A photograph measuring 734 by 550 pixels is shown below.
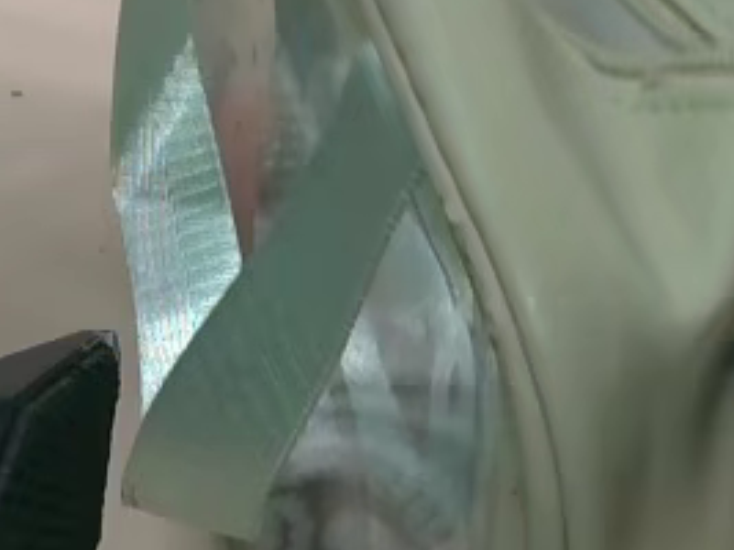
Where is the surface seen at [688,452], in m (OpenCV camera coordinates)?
(0.029, 0.016, 0.100)

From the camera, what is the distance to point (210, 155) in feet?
0.669

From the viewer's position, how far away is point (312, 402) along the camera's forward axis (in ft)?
0.409

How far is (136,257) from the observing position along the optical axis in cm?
20.3

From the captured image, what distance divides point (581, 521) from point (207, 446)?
6.2 centimetres

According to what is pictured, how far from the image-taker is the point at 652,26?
0.400 ft

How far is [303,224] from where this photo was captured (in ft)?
0.390

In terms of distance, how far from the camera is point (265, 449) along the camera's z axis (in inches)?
5.32

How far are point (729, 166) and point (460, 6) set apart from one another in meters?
0.031

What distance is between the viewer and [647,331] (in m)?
0.095

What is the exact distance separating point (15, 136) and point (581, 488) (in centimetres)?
27.2

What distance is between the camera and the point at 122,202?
21.2 centimetres

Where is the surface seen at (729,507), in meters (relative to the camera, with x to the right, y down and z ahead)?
(0.035, 0.022, 0.105)

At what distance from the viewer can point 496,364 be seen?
0.302 ft

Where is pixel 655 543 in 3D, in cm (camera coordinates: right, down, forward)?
(2.7, 2.5, 10.2)
